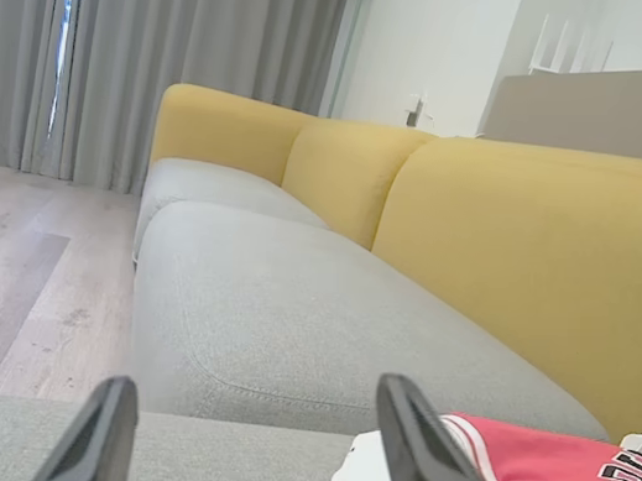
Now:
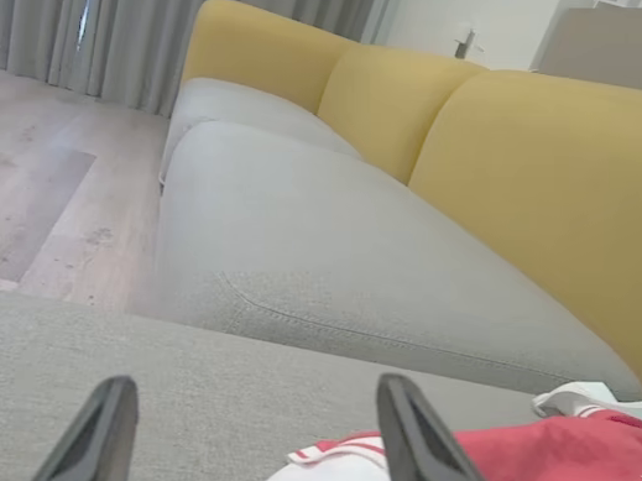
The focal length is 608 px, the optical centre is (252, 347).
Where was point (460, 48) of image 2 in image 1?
[411, 118]
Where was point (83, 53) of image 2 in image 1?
[54, 140]
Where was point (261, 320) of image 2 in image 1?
[232, 399]
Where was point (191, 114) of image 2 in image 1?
[160, 195]
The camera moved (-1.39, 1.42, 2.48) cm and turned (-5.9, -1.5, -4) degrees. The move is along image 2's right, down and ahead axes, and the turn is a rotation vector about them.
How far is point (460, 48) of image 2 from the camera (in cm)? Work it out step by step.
Match in image 1: (411, 118)
Lens distortion: small
Corrected for the turn = (411, 118) rotated by (5.9, 1.5, 4) degrees = (454, 54)
Disparity in x = 454 - 460 = -6 px, too small to triangulate
Estimated depth ~ 216.8 cm
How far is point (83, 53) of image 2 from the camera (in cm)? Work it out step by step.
Match in image 1: (54, 140)
Lens distortion: small
Corrected for the turn = (54, 140) rotated by (5.9, 1.5, 4) degrees = (81, 56)
Disparity in y = 56 - 53 = 3 px, too small to triangulate
Estimated depth ~ 323.2 cm
